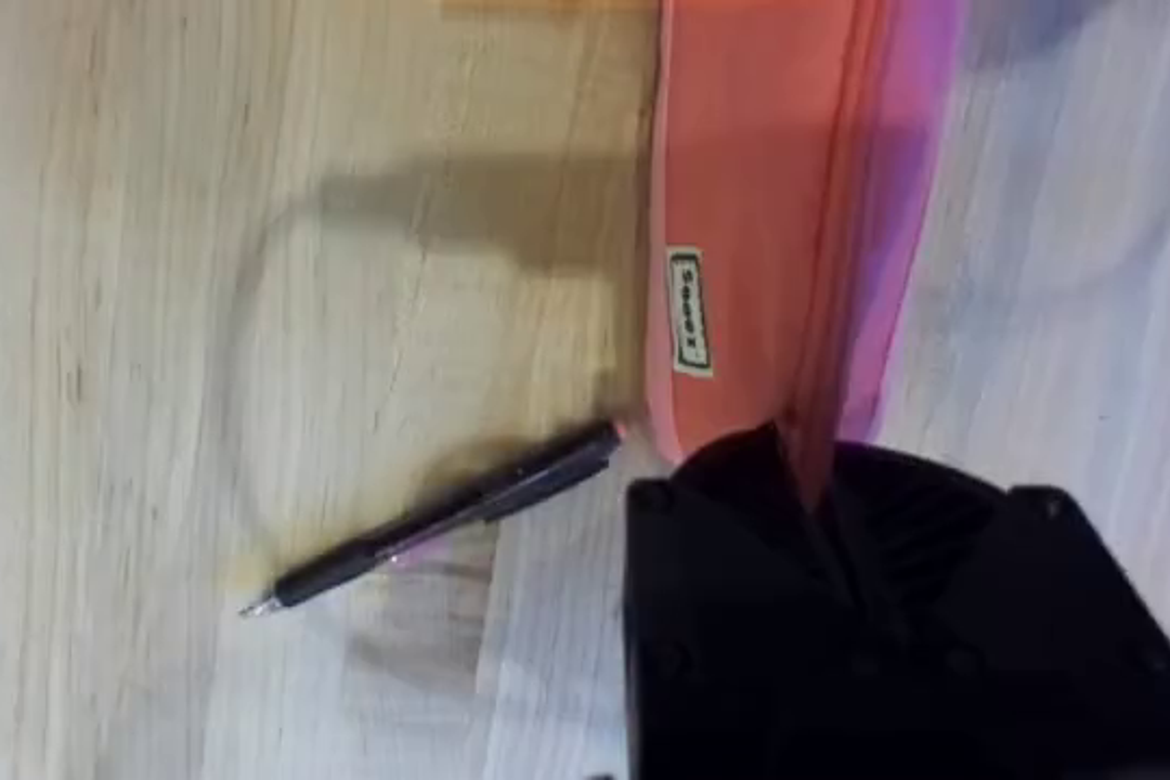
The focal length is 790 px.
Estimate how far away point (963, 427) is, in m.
0.277
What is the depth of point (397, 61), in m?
0.255
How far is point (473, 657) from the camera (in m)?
0.281
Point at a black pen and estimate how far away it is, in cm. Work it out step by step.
Location: (566, 462)
Edges: (247, 617), (623, 434)
Apparent size = √((623 - 247)² + (617 - 434)²) = 418 px
Actual size ≈ 14.7 cm
Depth = focal length × actual size / apparent size = 790 × 14.7 / 418 = 27.8 cm
